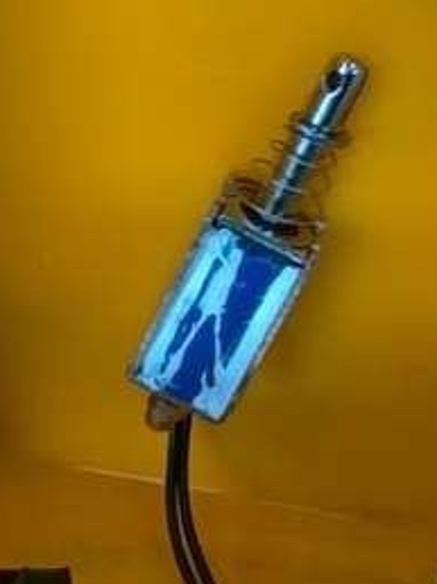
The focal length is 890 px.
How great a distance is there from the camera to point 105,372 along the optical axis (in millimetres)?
148

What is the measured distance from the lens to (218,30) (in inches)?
4.45

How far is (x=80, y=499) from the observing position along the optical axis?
0.516 feet

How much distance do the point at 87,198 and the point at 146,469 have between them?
0.167 ft

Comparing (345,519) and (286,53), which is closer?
(286,53)

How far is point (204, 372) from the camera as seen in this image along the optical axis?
12.4 cm

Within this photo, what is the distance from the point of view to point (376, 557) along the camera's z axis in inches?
5.70

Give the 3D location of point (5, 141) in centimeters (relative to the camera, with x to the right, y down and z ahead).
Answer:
(-3.1, -2.2, 13.1)

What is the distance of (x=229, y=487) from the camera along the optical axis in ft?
0.51

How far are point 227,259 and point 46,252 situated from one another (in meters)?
0.04

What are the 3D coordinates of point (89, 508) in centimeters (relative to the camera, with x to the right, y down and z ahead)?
(-2.1, 3.5, 15.5)

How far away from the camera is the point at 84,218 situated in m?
0.13

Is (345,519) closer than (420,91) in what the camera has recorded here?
No

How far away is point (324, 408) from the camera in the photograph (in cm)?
14.0

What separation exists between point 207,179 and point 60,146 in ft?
0.07

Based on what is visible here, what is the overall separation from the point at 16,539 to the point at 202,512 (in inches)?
1.19

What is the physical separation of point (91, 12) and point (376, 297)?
0.184ft

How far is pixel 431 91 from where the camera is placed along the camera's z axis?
110mm

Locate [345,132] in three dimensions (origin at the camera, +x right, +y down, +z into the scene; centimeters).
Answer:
(1.7, -2.1, 11.5)

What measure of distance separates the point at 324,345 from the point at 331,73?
0.04 m
